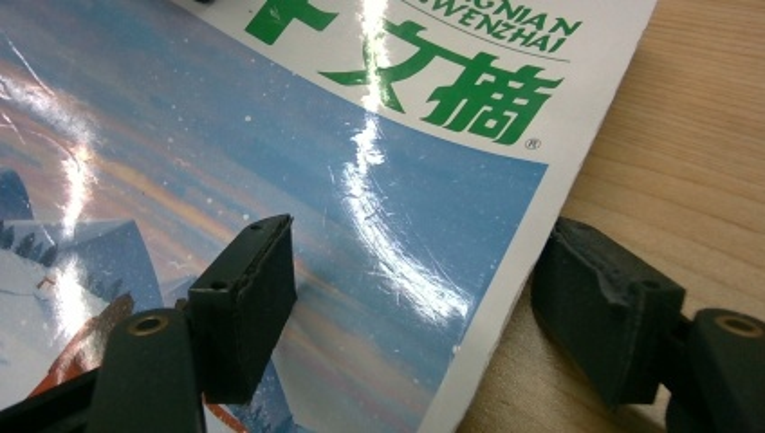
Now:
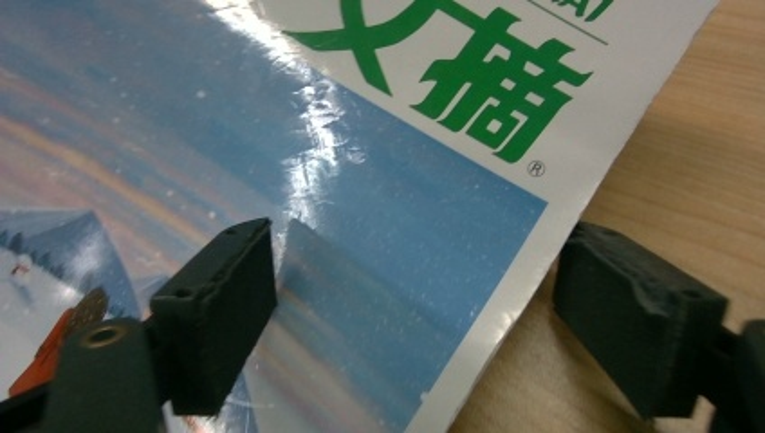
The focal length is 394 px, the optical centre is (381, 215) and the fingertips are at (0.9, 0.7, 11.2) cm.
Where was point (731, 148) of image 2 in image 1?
[677, 104]
